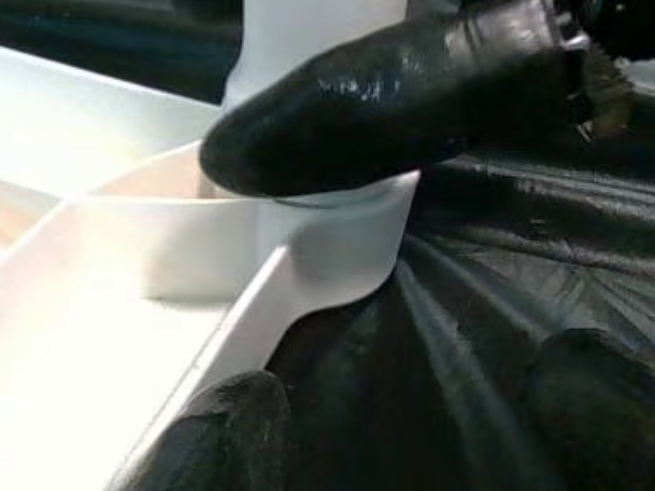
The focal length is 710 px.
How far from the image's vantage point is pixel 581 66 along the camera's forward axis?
128 mm

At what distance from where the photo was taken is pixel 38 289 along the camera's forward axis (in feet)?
0.516

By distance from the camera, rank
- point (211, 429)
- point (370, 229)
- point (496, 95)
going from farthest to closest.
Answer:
point (370, 229)
point (496, 95)
point (211, 429)

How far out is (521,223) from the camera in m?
0.224

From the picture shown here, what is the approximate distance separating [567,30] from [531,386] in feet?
0.212

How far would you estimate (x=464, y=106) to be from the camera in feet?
0.405

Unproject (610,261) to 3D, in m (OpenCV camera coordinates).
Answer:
(0.087, 0.005, 0.214)

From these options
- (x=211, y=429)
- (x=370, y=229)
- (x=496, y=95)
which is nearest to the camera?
(x=211, y=429)

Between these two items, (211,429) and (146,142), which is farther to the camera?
(146,142)

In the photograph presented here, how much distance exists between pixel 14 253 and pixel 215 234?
0.148 ft

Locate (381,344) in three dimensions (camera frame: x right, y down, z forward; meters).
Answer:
(0.014, 0.026, 0.185)

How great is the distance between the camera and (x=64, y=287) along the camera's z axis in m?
0.166

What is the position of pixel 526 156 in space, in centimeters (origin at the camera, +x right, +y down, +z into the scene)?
(6.7, -3.0, 23.8)

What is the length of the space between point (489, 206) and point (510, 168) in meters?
0.018

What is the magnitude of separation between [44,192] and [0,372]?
4.6 cm

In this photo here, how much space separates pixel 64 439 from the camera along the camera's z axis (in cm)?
15.3

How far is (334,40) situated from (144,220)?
0.201ft

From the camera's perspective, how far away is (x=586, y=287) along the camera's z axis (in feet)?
0.676

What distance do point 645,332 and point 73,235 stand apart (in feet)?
0.499

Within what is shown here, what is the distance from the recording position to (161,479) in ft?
0.217

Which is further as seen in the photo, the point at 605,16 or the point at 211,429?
the point at 605,16

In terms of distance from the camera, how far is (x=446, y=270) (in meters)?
0.208

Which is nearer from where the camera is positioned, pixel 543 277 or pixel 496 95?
pixel 496 95
